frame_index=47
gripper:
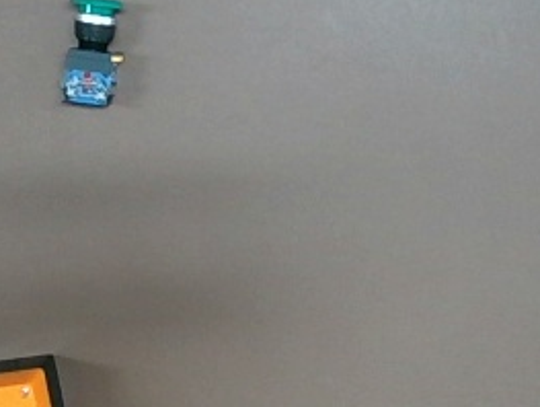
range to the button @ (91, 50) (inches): 23.0
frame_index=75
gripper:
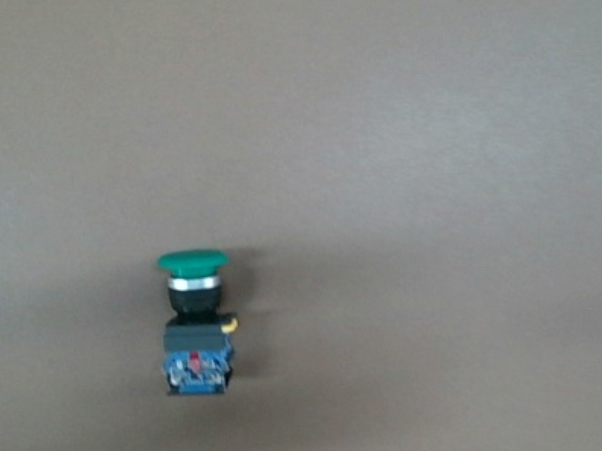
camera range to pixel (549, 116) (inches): 12.8
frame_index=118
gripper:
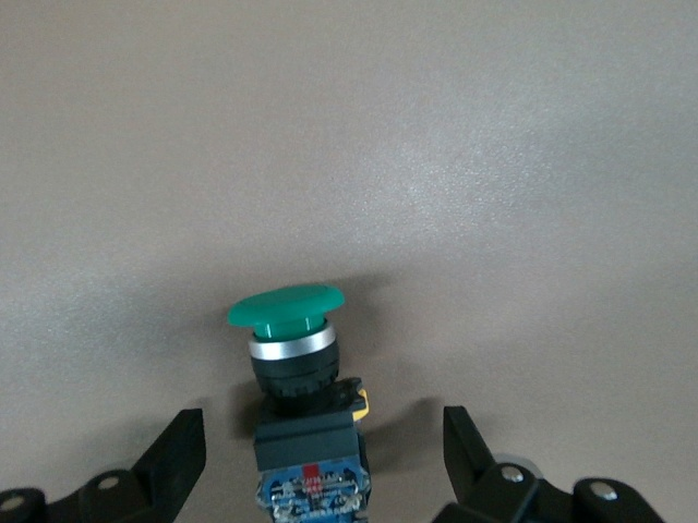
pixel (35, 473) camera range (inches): 6.4
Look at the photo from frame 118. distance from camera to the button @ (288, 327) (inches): 5.5
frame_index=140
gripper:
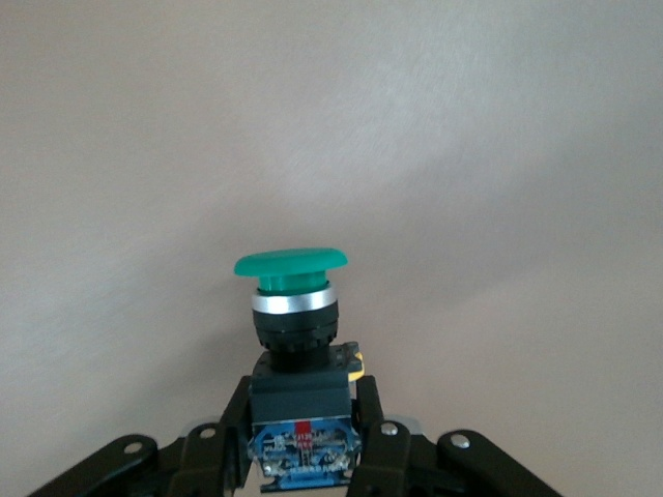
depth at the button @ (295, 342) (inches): 5.3
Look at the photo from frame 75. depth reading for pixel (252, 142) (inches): 13.5
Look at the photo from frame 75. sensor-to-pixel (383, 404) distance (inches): 13.5
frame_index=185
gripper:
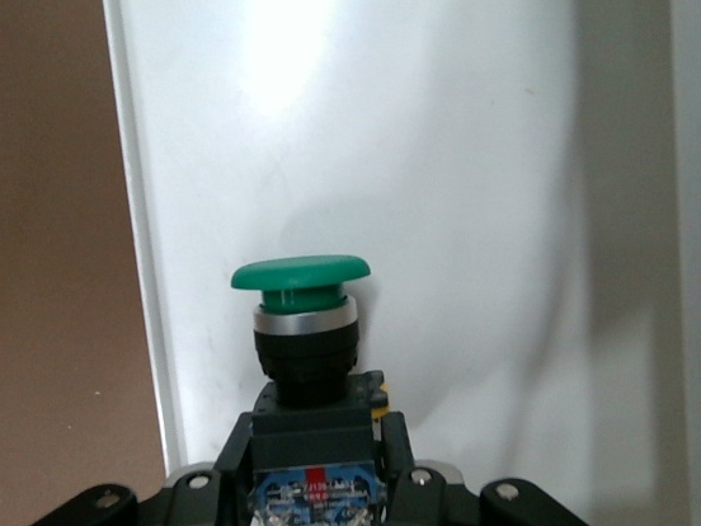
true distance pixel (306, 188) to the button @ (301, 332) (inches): 2.1
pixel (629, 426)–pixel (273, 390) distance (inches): 5.0
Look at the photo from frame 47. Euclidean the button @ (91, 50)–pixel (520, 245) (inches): 14.2
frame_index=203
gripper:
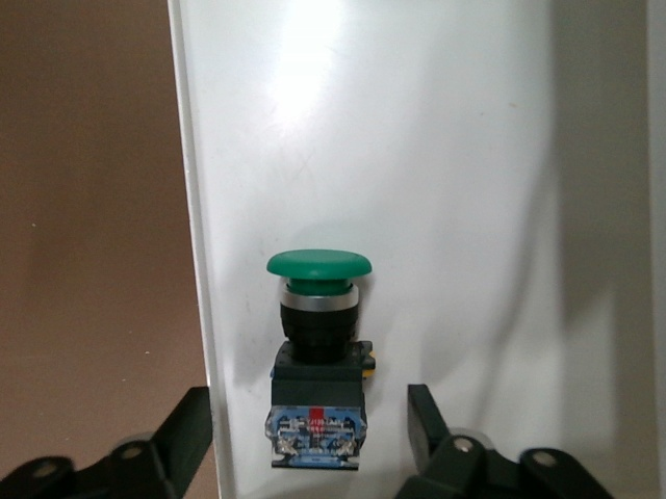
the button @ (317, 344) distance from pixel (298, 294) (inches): 0.8
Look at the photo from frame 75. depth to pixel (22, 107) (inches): 13.9
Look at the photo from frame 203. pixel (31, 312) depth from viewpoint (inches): 10.5
